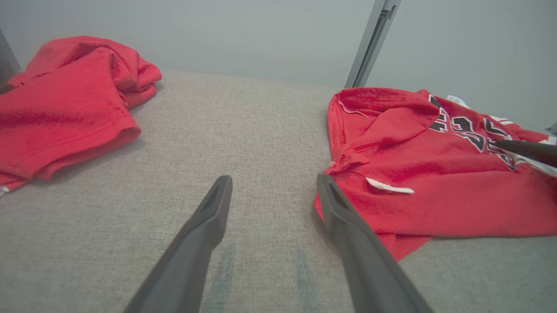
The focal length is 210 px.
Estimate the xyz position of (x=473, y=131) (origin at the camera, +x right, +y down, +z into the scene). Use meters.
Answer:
(0.275, -0.048, 0.292)

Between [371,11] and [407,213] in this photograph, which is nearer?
[407,213]

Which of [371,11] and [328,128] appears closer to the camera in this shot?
[328,128]

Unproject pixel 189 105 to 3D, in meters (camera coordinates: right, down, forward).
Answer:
(-0.109, -0.074, 0.260)

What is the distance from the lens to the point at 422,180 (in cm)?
18.9

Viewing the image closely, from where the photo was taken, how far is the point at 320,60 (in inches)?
25.24

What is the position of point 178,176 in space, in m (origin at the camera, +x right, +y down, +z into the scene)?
(-0.083, 0.009, 0.175)

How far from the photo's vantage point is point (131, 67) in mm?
230

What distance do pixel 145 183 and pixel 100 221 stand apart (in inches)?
1.52

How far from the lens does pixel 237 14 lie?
0.540 m

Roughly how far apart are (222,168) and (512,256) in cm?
25.6

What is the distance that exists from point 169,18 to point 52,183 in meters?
0.548

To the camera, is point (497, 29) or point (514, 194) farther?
point (497, 29)

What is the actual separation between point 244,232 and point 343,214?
9.1 cm

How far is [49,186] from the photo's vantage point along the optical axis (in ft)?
0.498

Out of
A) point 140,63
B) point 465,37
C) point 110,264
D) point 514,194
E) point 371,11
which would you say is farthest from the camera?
point 465,37

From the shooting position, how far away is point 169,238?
140 mm

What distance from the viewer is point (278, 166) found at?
0.199 meters

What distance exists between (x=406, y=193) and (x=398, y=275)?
13.6 cm

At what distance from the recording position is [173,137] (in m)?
0.209

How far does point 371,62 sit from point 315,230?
0.684m

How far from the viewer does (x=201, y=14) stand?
1.743ft

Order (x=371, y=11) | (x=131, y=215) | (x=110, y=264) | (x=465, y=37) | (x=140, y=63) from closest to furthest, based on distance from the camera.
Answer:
(x=110, y=264), (x=131, y=215), (x=140, y=63), (x=371, y=11), (x=465, y=37)
